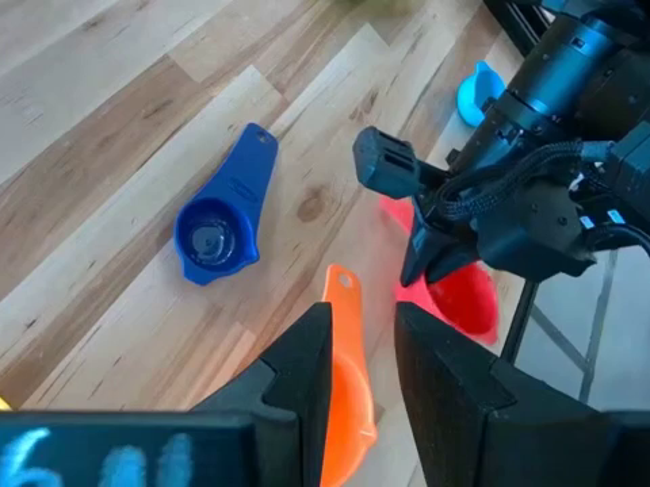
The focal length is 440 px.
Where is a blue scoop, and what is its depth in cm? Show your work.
Location: (218, 218)
Edge pixels: (192, 198), (260, 210)
Span in the image = √((260 - 192)² + (210 - 198)²) = 69 px
Actual span ≈ 4.6 cm
Distance from the camera = focal length · actual span / span in the image = 440 · 4.6 / 69 = 29.3 cm
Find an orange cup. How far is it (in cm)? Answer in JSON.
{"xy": [350, 438], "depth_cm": 27.1}
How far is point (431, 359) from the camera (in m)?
0.078
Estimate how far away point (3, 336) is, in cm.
23.0
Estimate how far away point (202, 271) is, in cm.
27.2
